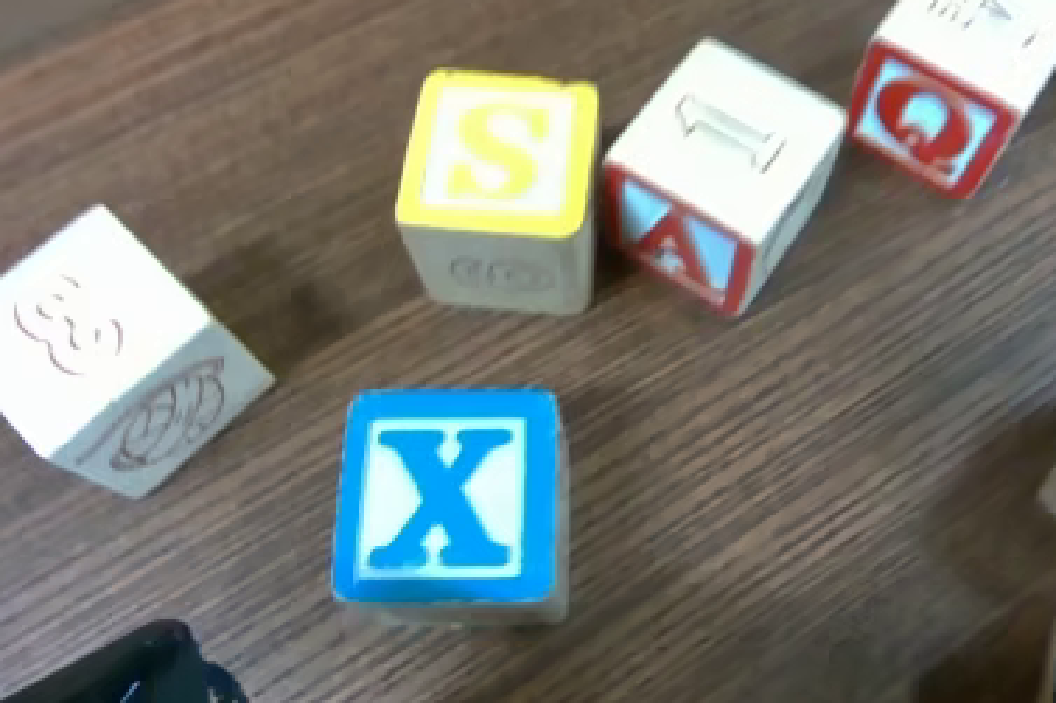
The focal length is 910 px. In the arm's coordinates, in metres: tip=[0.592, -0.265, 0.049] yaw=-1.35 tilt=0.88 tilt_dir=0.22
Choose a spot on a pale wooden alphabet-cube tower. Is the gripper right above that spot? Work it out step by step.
Pale wooden alphabet-cube tower: at (85, 343)
Spot straight below the gripper: (646, 698)
Gap right in the picture ≈ -0.085 m
Gap up in the picture ≈ 0.047 m
Picture right, in the arm's axes = (cos(yaw), sin(yaw)) = (cos(-1.35), sin(-1.35)) = (0.219, -0.976)
Picture up, in the arm's axes = (-sin(yaw), cos(yaw)) = (0.976, 0.219)
Move = gap right × picture right + gap up × picture up = -0.085 × (0.219, -0.976) + 0.047 × (0.976, 0.219) = (0.027, 0.093) m
Goal = tip + move = (0.592, -0.265) + (0.027, 0.093) = (0.619, -0.172) m
Distance to move = √(0.027² + 0.093²) = 0.097 m
Lined up (within 0.02 m)? 0.097 ≥ 0.02, so no
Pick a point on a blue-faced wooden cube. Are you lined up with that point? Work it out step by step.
Blue-faced wooden cube: at (455, 480)
Spot straight below the gripper: (646, 698)
Gap right in the picture ≈ -0.027 m
Gap up in the picture ≈ 0.027 m
Picture right, in the arm's axes = (cos(yaw), sin(yaw)) = (cos(-1.35), sin(-1.35)) = (0.219, -0.976)
Picture up, in the arm's axes = (-sin(yaw), cos(yaw)) = (0.976, 0.219)
Move = gap right × picture right + gap up × picture up = -0.027 × (0.219, -0.976) + 0.027 × (0.976, 0.219) = (0.020, 0.032) m
Goal = tip + move = (0.592, -0.265) + (0.020, 0.032) = (0.612, -0.233) m
Distance to move = √(0.020² + 0.032²) = 0.038 m
Lined up (within 0.02 m)? 0.038 ≥ 0.02, so no
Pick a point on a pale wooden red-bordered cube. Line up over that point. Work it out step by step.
Pale wooden red-bordered cube: at (981, 23)
Spot straight below the gripper: (646, 698)
Gap right in the picture ≈ 0.057 m
Gap up in the picture ≈ 0.108 m
Picture right, in the arm's axes = (cos(yaw), sin(yaw)) = (cos(-1.35), sin(-1.35)) = (0.219, -0.976)
Picture up, in the arm's axes = (-sin(yaw), cos(yaw)) = (0.976, 0.219)
Move = gap right × picture right + gap up × picture up = 0.057 × (0.219, -0.976) + 0.108 × (0.976, 0.219) = (0.118, -0.032) m
Goal = tip + move = (0.592, -0.265) + (0.118, -0.032) = (0.710, -0.297) m
Distance to move = √(0.118² + (-0.032)²) = 0.122 m
Lined up before the move (within 0.02 m)? 0.122 ≥ 0.02, so no
